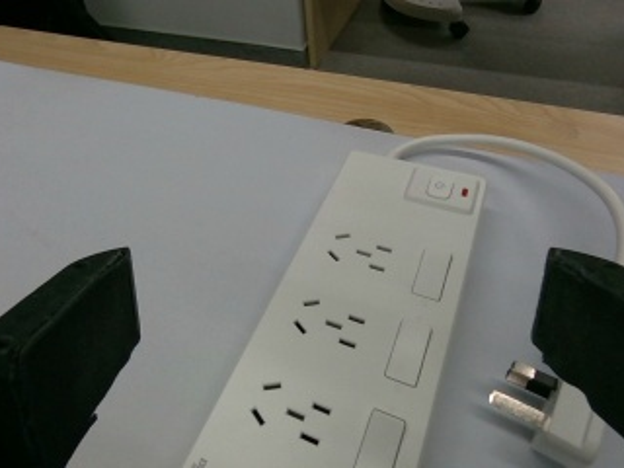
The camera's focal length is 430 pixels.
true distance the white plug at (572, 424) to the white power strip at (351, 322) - 0.091 meters
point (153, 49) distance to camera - 0.464 meters
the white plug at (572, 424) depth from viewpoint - 0.159 meters
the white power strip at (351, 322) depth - 0.198 meters
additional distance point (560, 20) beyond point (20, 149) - 1.312 meters
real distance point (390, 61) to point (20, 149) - 1.442 meters
